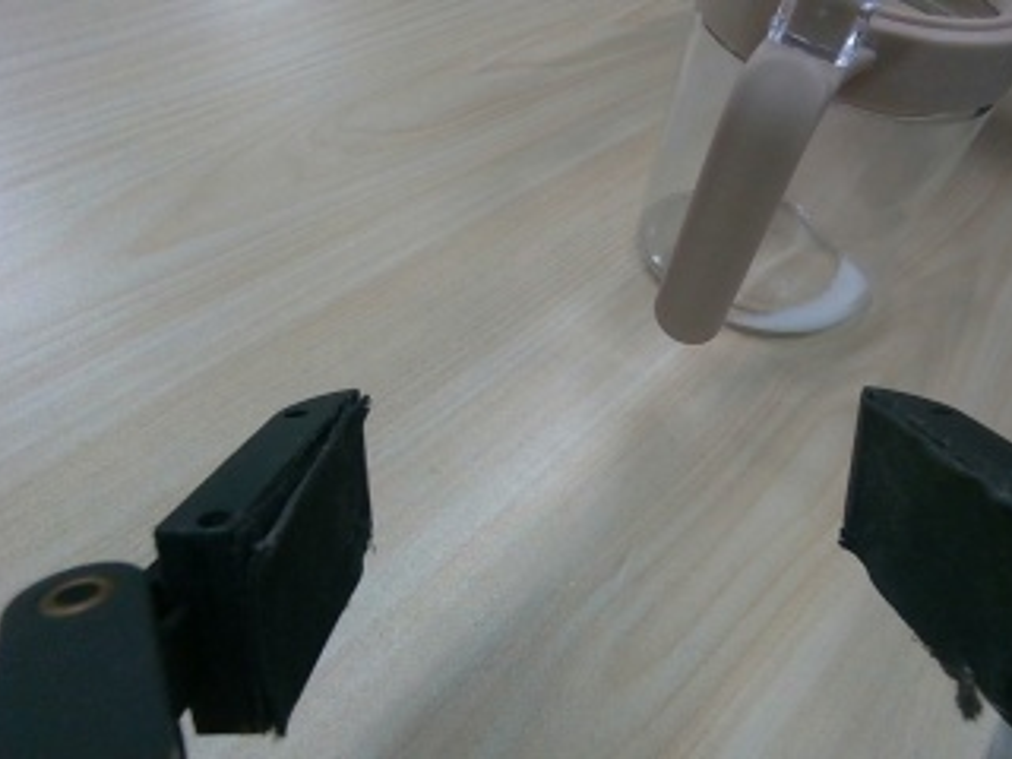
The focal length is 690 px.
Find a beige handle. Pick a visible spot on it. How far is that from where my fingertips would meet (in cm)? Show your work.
Where the fingertips would meet: at (615, 425), depth: about 11.4 cm
Beige handle: at (785, 86), depth: about 12.9 cm
Ahead = object depth - fingertip depth = 12.9 - 11.4 = 1.5 cm
Right of the fingertips: about 3.4 cm
Down from the fingertips: about -6.3 cm
Distance = sqrt(ahead^2 + right^2 + down^2) = sqrt(1.5^2 + 3.4^2 + (-6.3)^2) = 7.3 cm
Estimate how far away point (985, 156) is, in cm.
30.0
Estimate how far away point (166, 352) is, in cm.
17.9
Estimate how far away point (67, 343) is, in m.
0.18
